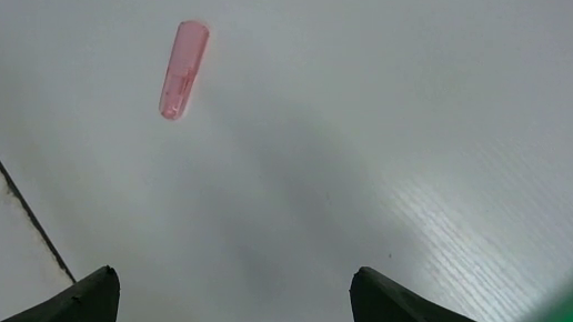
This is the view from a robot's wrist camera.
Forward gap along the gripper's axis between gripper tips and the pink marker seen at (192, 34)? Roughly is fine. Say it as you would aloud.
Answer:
two hundred eighty millimetres
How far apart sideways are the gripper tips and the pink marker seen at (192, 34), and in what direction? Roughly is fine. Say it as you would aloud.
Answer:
left by thirty-eight millimetres
